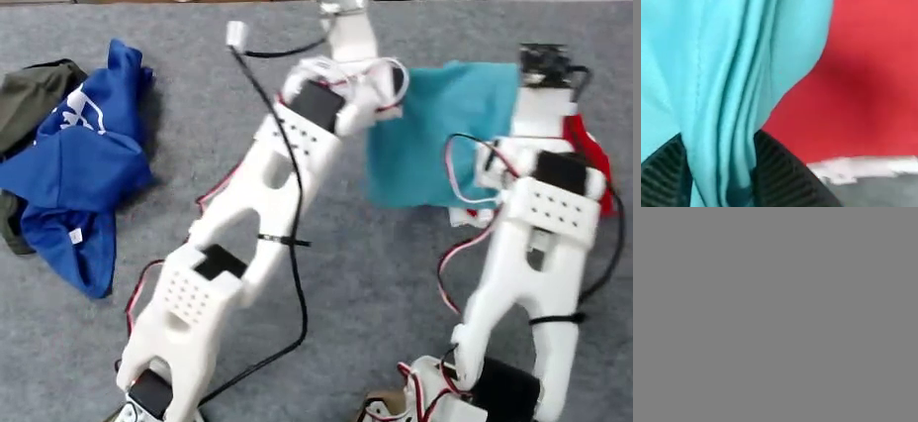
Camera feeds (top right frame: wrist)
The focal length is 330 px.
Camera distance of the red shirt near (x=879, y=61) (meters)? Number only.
0.235
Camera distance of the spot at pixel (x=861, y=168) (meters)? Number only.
0.243
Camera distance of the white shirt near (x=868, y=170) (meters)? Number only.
0.245
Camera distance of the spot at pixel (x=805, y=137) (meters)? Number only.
0.226
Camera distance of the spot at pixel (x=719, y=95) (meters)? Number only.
0.107
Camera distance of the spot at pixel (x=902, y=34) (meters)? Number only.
0.239
